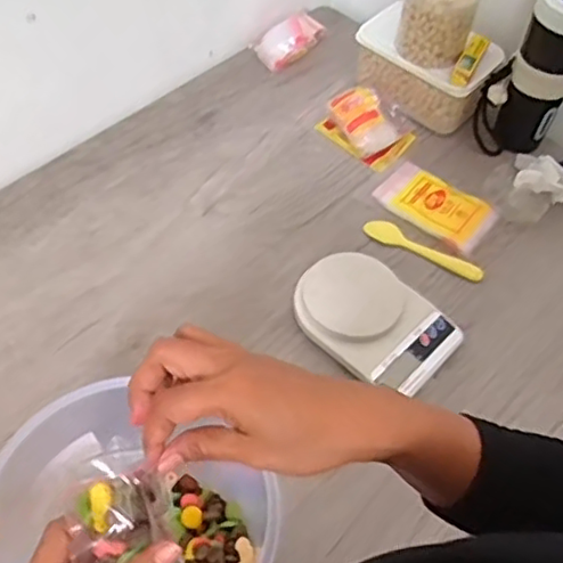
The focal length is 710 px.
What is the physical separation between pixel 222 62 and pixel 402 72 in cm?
28.4

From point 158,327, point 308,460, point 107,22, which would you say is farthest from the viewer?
point 107,22

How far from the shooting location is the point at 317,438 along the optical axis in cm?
39.0

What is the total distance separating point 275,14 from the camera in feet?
3.60

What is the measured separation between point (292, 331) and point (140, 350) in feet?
0.57

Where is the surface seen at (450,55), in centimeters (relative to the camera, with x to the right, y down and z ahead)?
(22.8, -30.5, 94.8)

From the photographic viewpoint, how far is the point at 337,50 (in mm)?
1113

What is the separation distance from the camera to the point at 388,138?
39.54 inches

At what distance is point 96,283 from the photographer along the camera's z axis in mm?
841

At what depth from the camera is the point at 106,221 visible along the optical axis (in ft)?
2.93

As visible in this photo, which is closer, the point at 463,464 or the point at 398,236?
the point at 463,464

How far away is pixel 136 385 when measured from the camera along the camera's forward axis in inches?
16.56

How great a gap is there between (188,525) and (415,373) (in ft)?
0.97

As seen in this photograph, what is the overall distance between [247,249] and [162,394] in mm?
494

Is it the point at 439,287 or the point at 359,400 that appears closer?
the point at 359,400

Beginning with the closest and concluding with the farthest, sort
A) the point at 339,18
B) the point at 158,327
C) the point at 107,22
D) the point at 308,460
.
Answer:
1. the point at 308,460
2. the point at 158,327
3. the point at 107,22
4. the point at 339,18

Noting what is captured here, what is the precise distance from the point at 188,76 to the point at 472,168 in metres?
0.44

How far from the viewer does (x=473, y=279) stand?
0.89m

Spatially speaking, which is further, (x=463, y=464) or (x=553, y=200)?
(x=553, y=200)

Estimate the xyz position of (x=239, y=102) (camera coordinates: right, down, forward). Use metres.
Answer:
(-0.061, -0.265, 1.039)

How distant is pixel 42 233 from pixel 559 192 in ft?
2.15

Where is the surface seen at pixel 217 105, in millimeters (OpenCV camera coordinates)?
(-95, -259, 1036)

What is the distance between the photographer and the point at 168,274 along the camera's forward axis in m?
0.86
